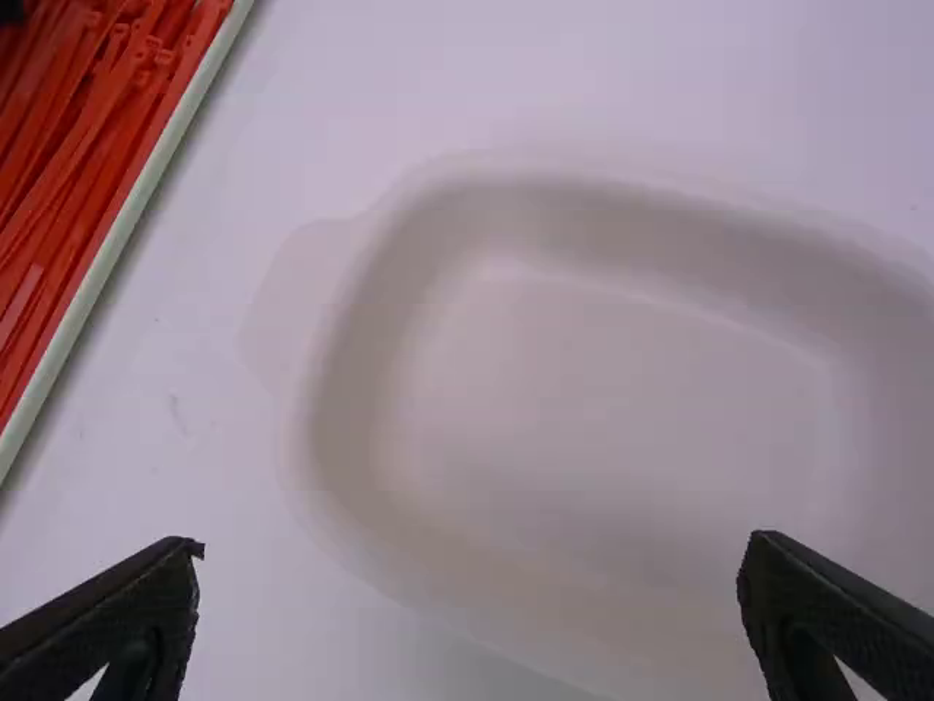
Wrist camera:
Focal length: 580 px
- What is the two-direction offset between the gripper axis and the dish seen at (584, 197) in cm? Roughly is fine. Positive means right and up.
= [4, 4]
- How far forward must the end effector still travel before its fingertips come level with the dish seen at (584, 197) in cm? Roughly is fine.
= 12
